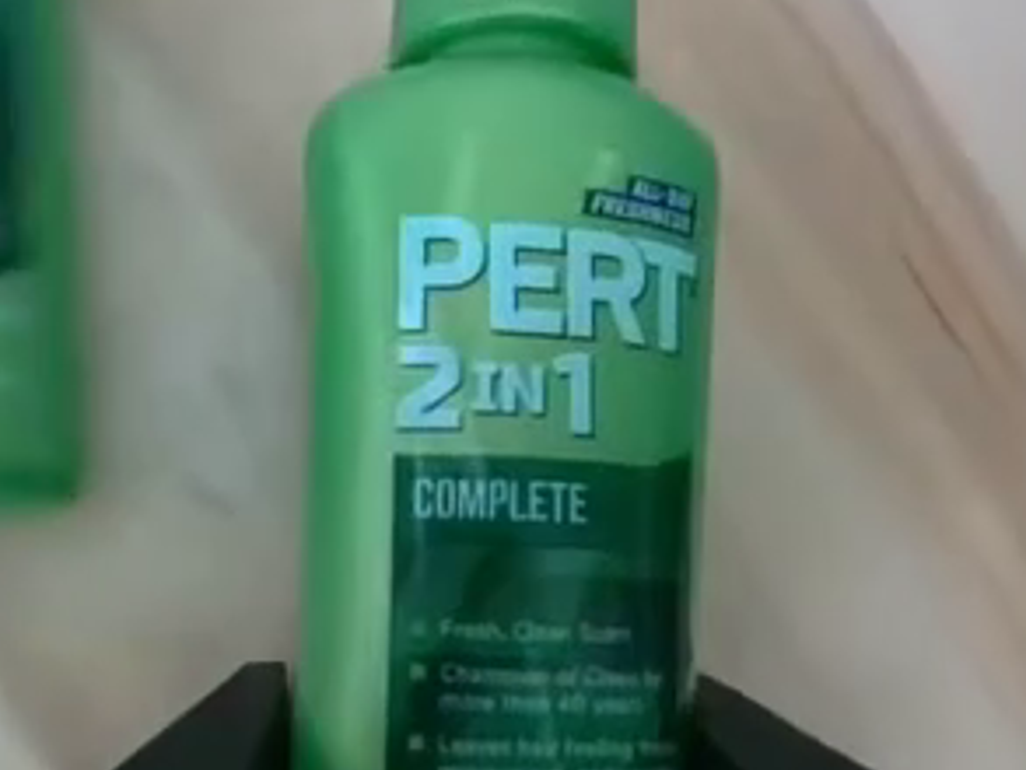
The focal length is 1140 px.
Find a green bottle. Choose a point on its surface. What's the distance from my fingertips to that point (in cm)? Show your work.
Where the fingertips would meet: pixel (465, 716), depth ≈ 11.0 cm
Green bottle: pixel (509, 211), depth ≈ 8.6 cm
Forward = object depth - fingertip depth = 8.6 - 11.0 = -2.4 cm
Right of the fingertips ≈ 0.1 cm
Down from the fingertips ≈ -4.2 cm
Straight-line distance = sqrt(forward^2 + right^2 + down^2) = sqrt((-2.4)^2 + 0.1^2 + (-4.2)^2) = 4.8 cm
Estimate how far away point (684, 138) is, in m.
0.093
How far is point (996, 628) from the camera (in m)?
0.131
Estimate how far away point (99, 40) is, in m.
0.120
